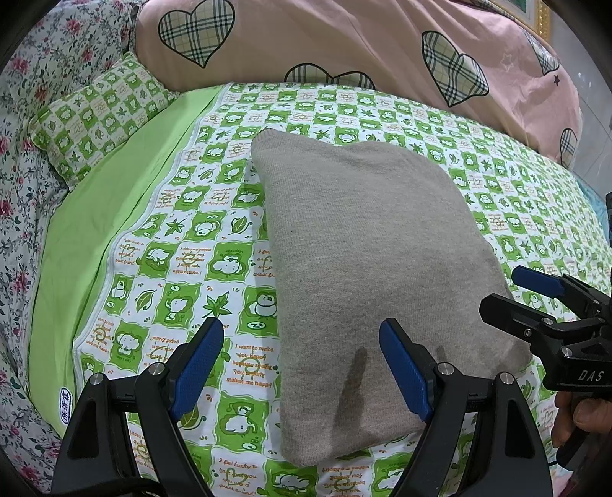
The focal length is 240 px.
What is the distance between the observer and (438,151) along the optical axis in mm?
337

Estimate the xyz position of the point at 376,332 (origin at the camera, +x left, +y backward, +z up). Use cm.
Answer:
(-4.6, -13.5, -4.6)

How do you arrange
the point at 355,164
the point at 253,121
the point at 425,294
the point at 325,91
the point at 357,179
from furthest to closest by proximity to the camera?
the point at 325,91
the point at 253,121
the point at 355,164
the point at 357,179
the point at 425,294

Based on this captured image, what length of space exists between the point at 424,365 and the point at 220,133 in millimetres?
407

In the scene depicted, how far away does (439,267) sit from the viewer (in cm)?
16.1

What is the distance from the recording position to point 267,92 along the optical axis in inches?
16.18

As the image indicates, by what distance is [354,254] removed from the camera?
153 millimetres

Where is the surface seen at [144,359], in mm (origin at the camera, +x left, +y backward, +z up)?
(136, -159, -89)

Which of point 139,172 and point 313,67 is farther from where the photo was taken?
point 313,67

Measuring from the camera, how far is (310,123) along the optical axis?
35.0 centimetres

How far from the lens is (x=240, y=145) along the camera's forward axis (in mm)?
323

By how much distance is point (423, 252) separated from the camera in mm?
164

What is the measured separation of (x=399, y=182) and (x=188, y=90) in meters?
0.57

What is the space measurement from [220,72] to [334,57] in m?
0.26

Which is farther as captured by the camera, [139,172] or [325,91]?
[325,91]

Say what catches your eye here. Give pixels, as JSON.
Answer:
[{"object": "small checked green pillow", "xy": [100, 115]}]

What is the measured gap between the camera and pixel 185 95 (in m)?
0.43

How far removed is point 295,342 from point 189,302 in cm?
11.8
